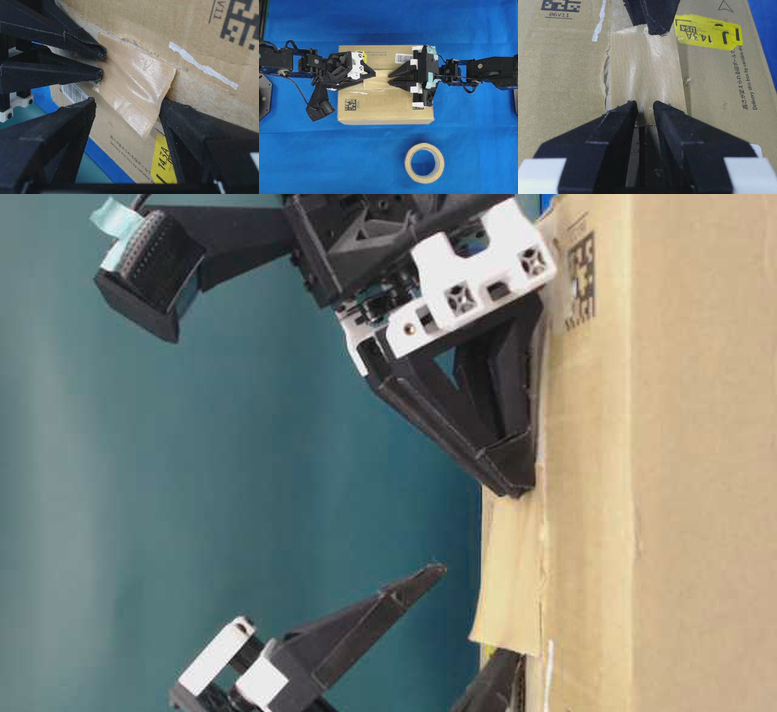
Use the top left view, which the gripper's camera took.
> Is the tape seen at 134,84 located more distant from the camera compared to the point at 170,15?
yes
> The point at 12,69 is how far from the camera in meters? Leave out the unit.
0.137
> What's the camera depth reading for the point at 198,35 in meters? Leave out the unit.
0.107
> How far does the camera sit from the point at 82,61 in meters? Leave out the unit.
0.178
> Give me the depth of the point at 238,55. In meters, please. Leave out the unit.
0.098
